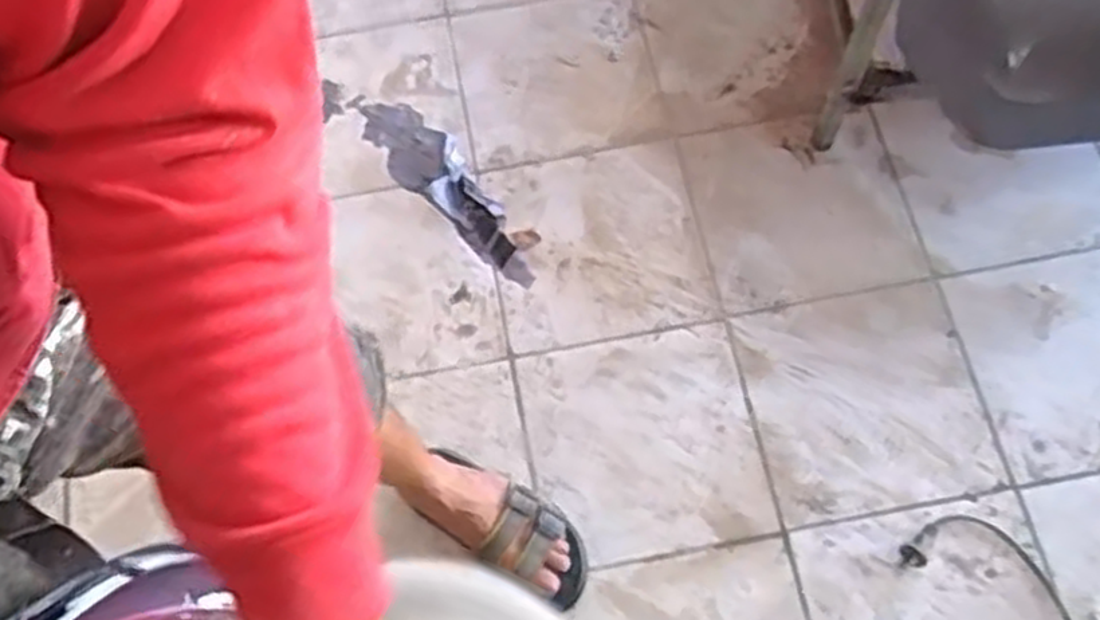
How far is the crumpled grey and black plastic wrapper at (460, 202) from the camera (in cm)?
143.2
